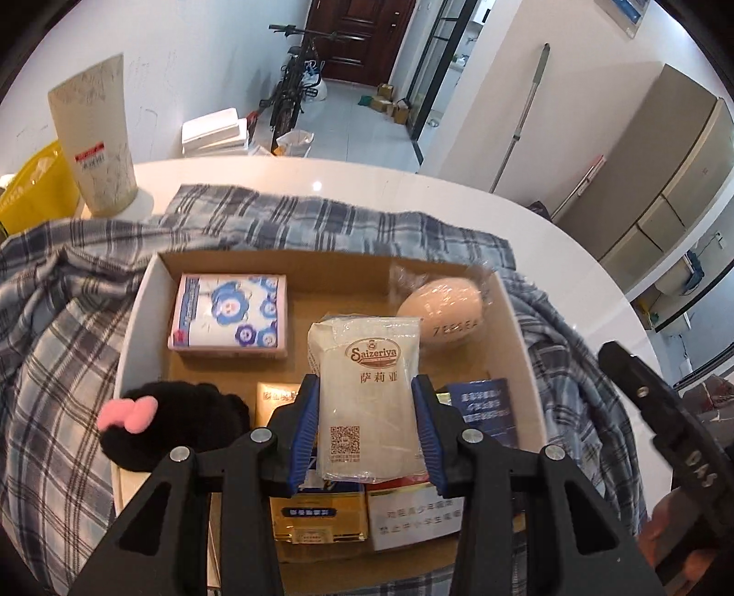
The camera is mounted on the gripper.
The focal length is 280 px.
depth at the point at <370, 355> (cm) ... 12.4
the open cardboard box near <321, 270> depth from viewpoint (cm) ... 17.6
larger camera distance the dark blue booklet near <486, 407> or the black plush near <184, 426> ... dark blue booklet
viewer distance to the white-labelled box near <408, 513> (cm) ... 11.7
the gold box near <316, 522> observed depth (cm) ... 10.5
